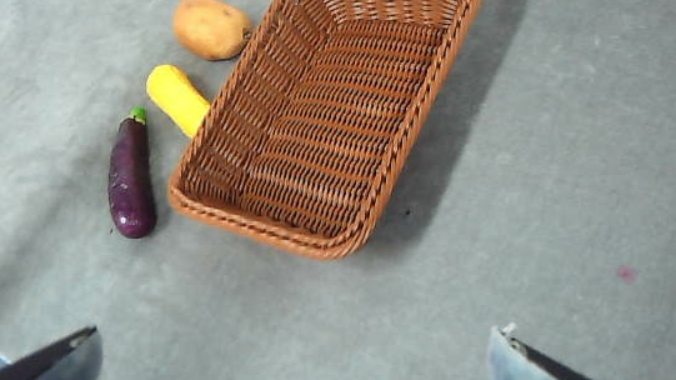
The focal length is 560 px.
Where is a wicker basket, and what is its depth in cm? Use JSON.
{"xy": [291, 165], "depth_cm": 51.5}
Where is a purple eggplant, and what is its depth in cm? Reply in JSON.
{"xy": [133, 210], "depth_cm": 52.4}
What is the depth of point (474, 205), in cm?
43.8
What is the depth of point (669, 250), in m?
0.37
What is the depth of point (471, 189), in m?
0.45
